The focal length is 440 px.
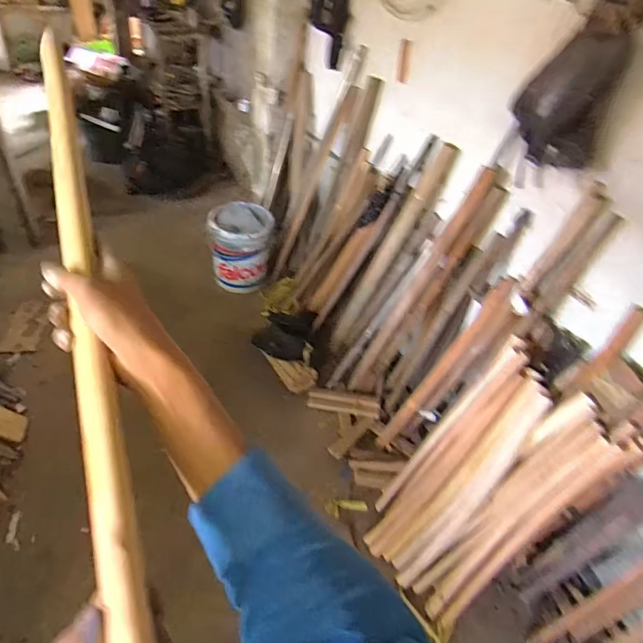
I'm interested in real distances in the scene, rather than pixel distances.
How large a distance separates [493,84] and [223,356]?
1516 mm

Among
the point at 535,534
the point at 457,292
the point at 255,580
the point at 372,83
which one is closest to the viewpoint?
the point at 255,580

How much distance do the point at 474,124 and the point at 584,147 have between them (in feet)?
1.311

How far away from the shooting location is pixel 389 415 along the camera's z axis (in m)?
1.874

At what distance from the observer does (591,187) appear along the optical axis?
3.925ft

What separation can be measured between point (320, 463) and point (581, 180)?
48.03 inches

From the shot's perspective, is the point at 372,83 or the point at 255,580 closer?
the point at 255,580

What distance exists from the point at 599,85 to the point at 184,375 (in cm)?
110.3

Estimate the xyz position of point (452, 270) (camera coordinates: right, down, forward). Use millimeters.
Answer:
(455, -187, 1599)

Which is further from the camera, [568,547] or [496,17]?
[568,547]

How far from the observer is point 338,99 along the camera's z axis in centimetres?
198.9

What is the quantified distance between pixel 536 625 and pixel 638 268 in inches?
44.92

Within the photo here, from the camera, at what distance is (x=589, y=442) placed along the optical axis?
1.258 meters

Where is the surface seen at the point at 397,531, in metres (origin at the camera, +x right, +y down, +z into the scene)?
(0.243, 0.690, 1.539)

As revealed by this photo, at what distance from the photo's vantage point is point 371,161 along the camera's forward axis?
191.9cm

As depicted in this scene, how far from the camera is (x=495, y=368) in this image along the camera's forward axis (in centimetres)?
139.2

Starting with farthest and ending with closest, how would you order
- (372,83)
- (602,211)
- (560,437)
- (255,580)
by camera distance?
1. (372,83)
2. (560,437)
3. (602,211)
4. (255,580)

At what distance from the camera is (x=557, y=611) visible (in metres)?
1.530

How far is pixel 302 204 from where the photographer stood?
2.274 metres

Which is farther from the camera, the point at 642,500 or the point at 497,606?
the point at 497,606

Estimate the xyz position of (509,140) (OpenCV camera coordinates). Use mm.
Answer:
(547, -536, 1319)

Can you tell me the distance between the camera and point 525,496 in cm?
138.1

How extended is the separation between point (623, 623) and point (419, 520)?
0.671 m
